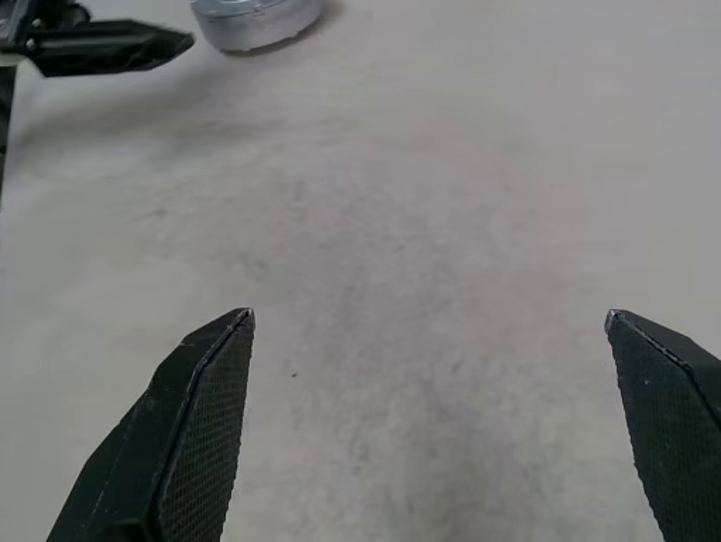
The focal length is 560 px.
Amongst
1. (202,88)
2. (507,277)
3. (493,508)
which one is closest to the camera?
(493,508)

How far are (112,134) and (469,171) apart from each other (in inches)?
8.88

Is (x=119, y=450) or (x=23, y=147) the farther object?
(x=23, y=147)

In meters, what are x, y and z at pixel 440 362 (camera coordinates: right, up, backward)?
(0.026, -0.029, -0.181)

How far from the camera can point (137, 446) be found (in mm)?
70

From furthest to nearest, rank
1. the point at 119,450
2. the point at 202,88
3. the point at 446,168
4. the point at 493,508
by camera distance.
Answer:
the point at 202,88
the point at 446,168
the point at 493,508
the point at 119,450

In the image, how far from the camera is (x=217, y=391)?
8.5 cm

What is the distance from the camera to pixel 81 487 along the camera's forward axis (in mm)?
67

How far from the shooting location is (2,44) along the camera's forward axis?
0.851 ft

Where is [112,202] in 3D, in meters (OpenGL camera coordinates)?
(-0.128, 0.036, -0.288)

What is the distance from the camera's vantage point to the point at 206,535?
0.08m

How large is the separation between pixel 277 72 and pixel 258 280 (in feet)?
0.57

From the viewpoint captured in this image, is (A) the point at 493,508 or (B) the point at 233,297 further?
(B) the point at 233,297

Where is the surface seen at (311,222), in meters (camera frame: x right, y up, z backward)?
(-0.021, 0.022, -0.241)

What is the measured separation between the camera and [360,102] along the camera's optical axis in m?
0.29

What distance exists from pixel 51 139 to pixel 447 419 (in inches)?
12.60

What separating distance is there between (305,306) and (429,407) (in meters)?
0.06

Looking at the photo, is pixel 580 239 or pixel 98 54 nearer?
pixel 580 239

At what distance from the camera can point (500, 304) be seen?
7.46 inches

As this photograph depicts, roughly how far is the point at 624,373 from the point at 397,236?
13.4 cm

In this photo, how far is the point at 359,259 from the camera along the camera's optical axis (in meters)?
0.22

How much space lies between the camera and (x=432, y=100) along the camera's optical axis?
0.28 meters

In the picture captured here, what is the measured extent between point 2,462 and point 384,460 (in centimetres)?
13.6
